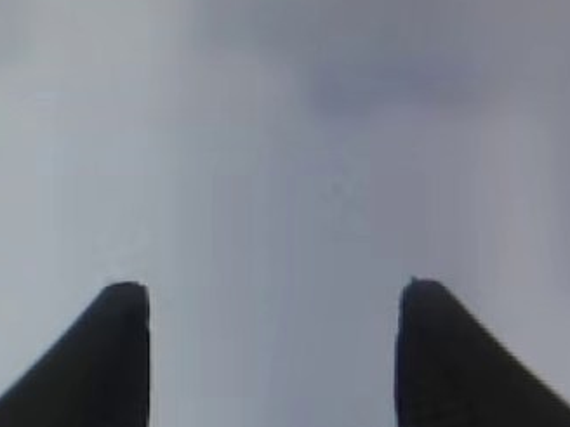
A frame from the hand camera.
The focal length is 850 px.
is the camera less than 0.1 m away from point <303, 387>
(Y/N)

N

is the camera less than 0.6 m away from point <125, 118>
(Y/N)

Y

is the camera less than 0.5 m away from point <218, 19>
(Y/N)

Y

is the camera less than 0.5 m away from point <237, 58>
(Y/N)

Y

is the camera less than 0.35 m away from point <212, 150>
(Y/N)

Y

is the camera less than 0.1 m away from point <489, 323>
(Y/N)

N

